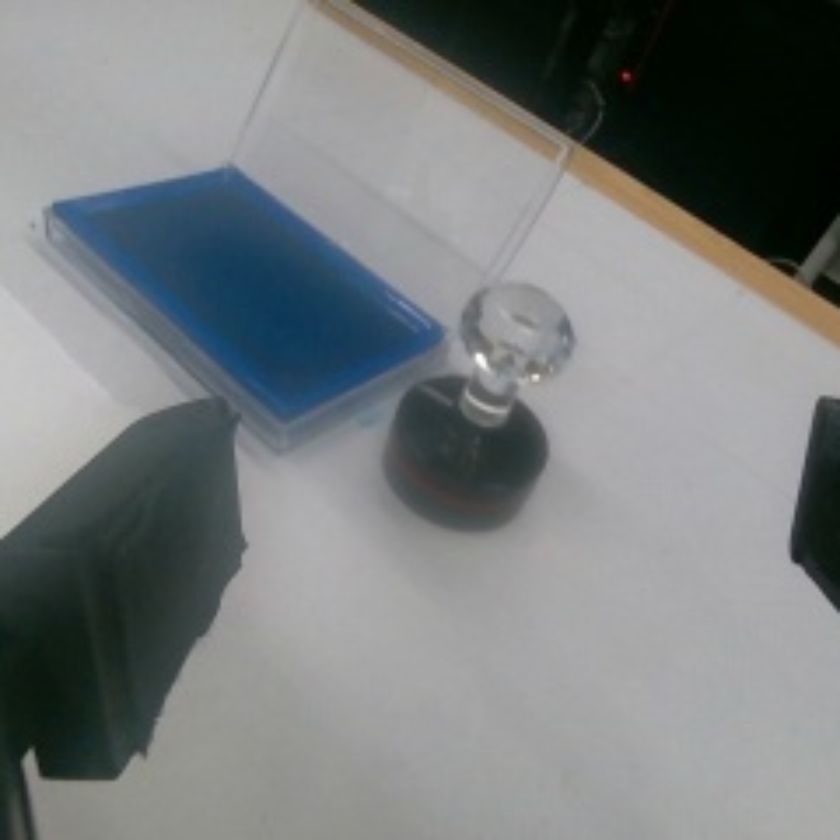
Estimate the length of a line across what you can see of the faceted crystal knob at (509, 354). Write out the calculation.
True size ~ 2.8 cm
Edge pixels: (471, 356), (569, 352)
Size in the image = sqrt((569 - 471)**2 + (356 - 352)**2) = 98 px
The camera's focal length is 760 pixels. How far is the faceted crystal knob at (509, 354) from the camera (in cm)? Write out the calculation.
Depth = focal length * true size / size in the image = 760 * 2.8 / 98 = 21.7 cm
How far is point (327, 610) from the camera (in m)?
0.21
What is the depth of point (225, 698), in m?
0.19
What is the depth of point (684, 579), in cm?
26.3
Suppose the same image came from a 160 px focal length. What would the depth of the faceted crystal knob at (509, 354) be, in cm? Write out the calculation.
Depth = focal length * true size / size in the image = 160 * 2.8 / 98 = 4.6 cm
